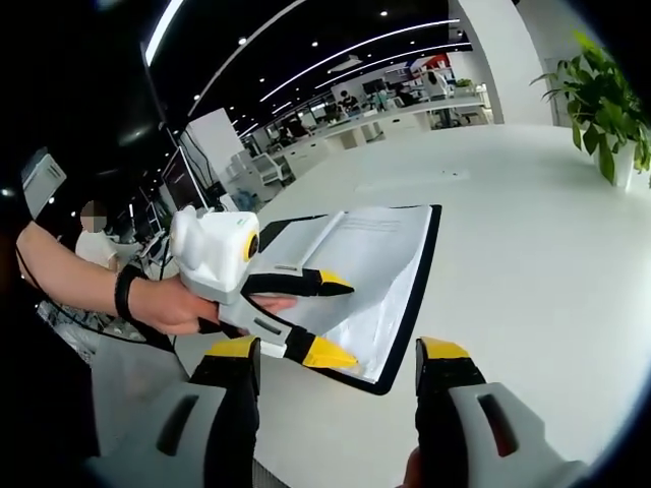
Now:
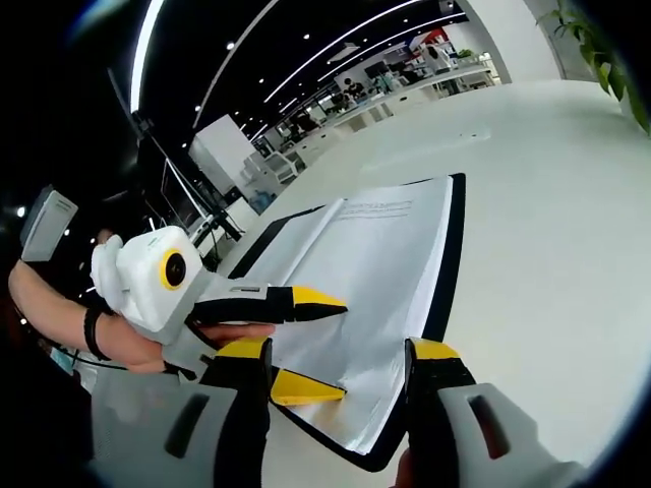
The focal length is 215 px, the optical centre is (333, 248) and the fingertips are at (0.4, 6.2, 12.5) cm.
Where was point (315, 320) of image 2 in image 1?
[331, 296]
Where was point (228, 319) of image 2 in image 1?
[269, 290]
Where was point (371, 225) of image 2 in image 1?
[368, 235]
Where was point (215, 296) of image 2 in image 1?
[264, 270]
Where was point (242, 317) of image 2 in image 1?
[281, 289]
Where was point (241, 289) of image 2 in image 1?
[283, 267]
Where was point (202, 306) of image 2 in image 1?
[255, 277]
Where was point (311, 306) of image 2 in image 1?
[332, 285]
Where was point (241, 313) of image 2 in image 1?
[282, 286]
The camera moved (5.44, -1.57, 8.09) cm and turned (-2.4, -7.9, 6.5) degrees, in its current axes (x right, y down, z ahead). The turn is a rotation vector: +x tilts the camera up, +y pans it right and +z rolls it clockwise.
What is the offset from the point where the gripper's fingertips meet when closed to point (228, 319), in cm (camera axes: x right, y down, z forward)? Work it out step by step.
Same point in image 1: (269, 290)
Lens distortion: too large to triangulate
Depth by eye ~ 16.2 cm
Right of the camera ~ -9.1 cm
Down from the camera ~ 6.1 cm
From the fingertips = (right, down, depth) - fingertips = (-9.1, 6.1, 16.2) - (0.4, 6.2, 12.5) = (-9.5, -0.1, 3.7) cm
Would the fingertips close on that exact spot? no
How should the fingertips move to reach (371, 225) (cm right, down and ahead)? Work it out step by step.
Same point in image 1: (368, 235)
Lens distortion: small
With the camera's turn undone = (368, 235) rotated by (2.4, 7.9, -6.5) degrees = (397, 220)
Disparity in x = 397 - 371 = 26 px
Pixels from centre = 397 - 333 = 64 px
Depth = (focal length * move right - pixels from centre * move ahead) / disparity = (215 * 5.44 - 64 * 8.09) / 26 = (1169.6 - 517.76) / 26 = 651.84 / 26 = 25.1 cm
Right of the camera = (x - centre x) * depth / focal length = (371 - 333) * 25.1 / 215 = 4.4 cm
Down from the camera = (y - centre y) * depth / focal length = (225 - 248) * 25.1 / 215 = -2.7 cm
From the fingertips = (right, down, depth) - fingertips = (4.4, -2.7, 25.1) - (0.4, 6.2, 12.5) = (4.0, -8.9, 12.6) cm
Would the fingertips close on that exact spot? no
